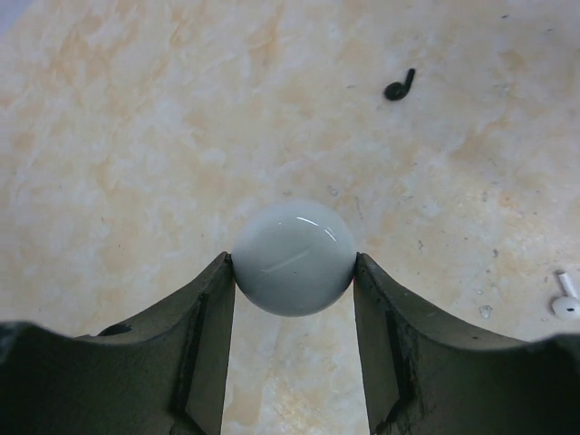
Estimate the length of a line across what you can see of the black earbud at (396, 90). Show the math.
Physical size ~ 2.8 cm
Endpoints: (386, 98), (413, 78)
Size in pixels = sqrt((413 - 386)**2 + (98 - 78)**2) = 34 px
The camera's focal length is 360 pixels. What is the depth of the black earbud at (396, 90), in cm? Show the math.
Distance = focal length * physical size / size in pixels = 360 * 2.8 / 34 = 29.6 cm
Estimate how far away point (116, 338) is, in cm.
6.4
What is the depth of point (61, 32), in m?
0.37
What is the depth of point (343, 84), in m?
0.30
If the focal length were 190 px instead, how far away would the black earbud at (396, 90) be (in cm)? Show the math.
Distance = focal length * physical size / size in pixels = 190 * 2.8 / 34 = 15.6 cm
